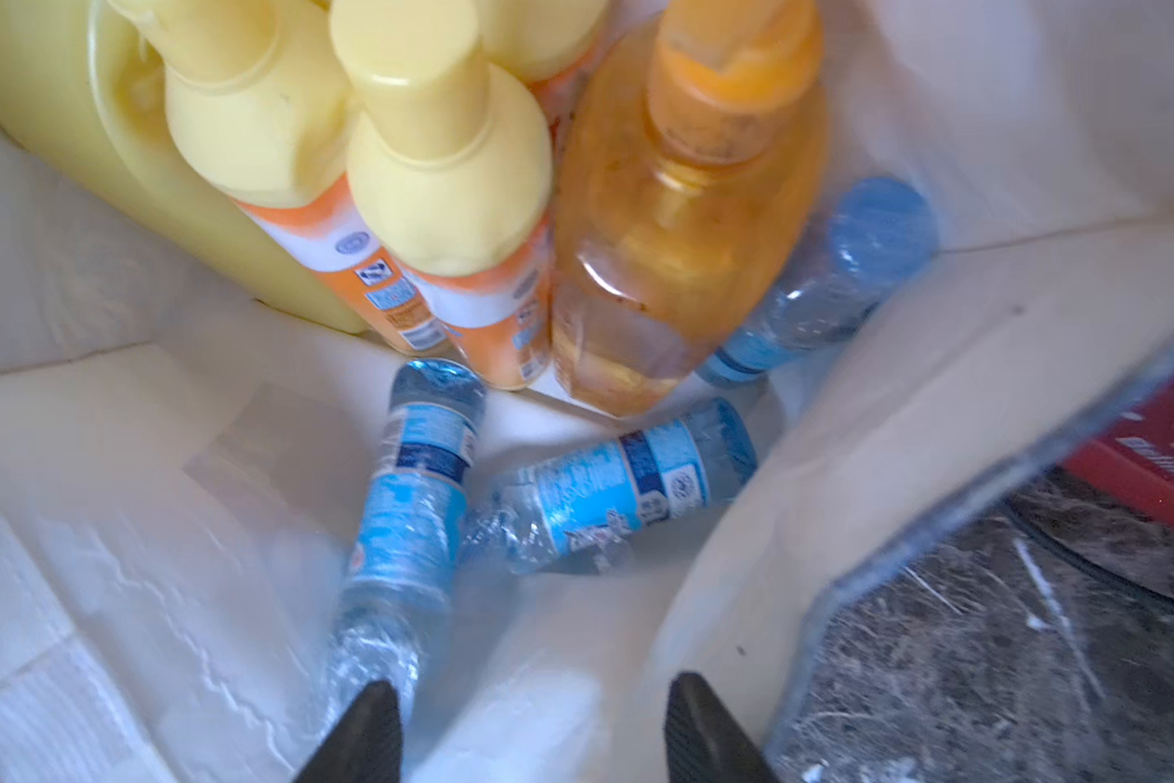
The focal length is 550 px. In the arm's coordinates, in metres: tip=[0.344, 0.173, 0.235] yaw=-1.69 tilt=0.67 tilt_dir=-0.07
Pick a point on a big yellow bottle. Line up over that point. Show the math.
Big yellow bottle: pixel (450, 146)
Where the gripper would land: (548, 585)
Offset right in the picture ≈ -0.018 m
Offset up in the picture ≈ 0.101 m
Picture right, in the arm's axes = (cos(yaw), sin(yaw)) = (cos(-1.69), sin(-1.69)) = (-0.119, -0.993)
Picture up, in the arm's axes = (-sin(yaw), cos(yaw)) = (0.993, -0.119)
Move = offset right · picture right + offset up · picture up = -0.018 · (-0.119, -0.993) + 0.101 · (0.993, -0.119) = (0.102, 0.006) m
Goal = tip + move = (0.344, 0.173) + (0.102, 0.006) = (0.446, 0.179) m
Length of the move = √(0.102² + 0.006²) = 0.102 m
Lined up before the move (within 0.02 m)? 0.102 ≥ 0.02, so no
